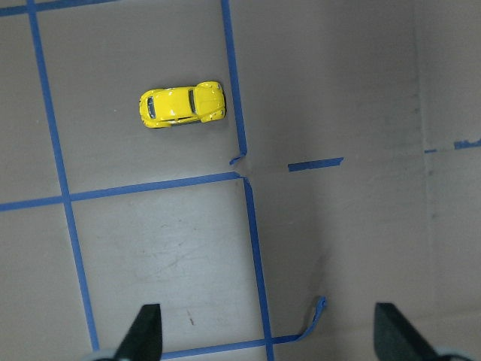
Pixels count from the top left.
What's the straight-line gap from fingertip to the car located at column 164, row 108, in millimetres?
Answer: I estimate 315 millimeters.
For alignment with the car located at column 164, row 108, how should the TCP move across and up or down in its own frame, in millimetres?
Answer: It's 107 millimeters left and 118 millimeters up.
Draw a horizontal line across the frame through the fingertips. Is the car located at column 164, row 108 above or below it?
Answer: The car located at column 164, row 108 appears above the fingertips in the frame.
